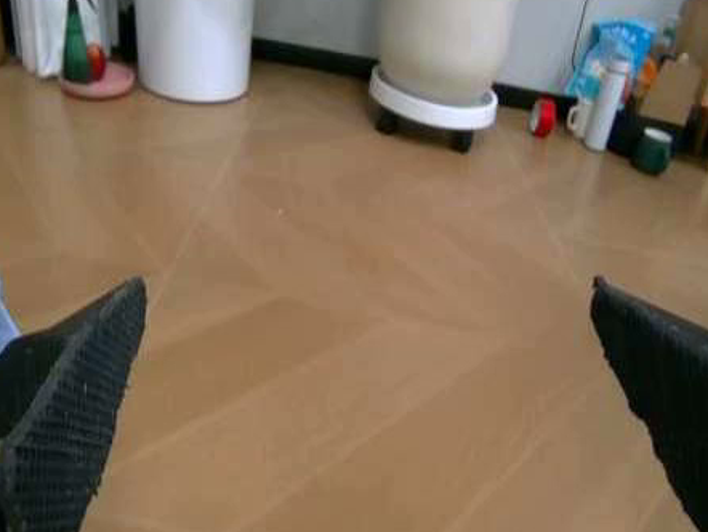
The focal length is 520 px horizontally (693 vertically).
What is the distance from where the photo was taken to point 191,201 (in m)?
1.112

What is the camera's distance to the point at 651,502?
73.8 centimetres

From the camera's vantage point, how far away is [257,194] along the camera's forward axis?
1189 millimetres

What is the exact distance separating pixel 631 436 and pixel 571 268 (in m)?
0.408

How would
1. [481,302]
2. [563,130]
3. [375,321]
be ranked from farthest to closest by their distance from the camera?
1. [563,130]
2. [481,302]
3. [375,321]

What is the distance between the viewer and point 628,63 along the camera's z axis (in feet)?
5.606

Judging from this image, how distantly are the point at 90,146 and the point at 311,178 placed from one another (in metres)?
0.542

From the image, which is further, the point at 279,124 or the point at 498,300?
the point at 279,124

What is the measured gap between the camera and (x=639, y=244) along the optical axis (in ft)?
4.361

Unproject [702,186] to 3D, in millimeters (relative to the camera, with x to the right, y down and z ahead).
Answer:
(1085, -184, 1712)

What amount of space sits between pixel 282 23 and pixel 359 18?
0.953ft

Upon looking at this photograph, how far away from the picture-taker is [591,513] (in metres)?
0.706

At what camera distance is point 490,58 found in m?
1.504

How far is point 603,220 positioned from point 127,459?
1.240m

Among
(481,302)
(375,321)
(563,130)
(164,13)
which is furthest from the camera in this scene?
(563,130)

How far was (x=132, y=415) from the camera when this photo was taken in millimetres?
674

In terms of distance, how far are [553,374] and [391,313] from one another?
283 millimetres

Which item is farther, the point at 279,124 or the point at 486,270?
the point at 279,124

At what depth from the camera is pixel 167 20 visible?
1.455m

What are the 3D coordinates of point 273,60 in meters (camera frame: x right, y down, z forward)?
(-0.312, -0.589, 1.988)

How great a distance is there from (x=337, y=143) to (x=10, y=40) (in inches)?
42.83

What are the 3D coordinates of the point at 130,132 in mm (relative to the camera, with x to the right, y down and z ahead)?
(-583, -261, 1320)
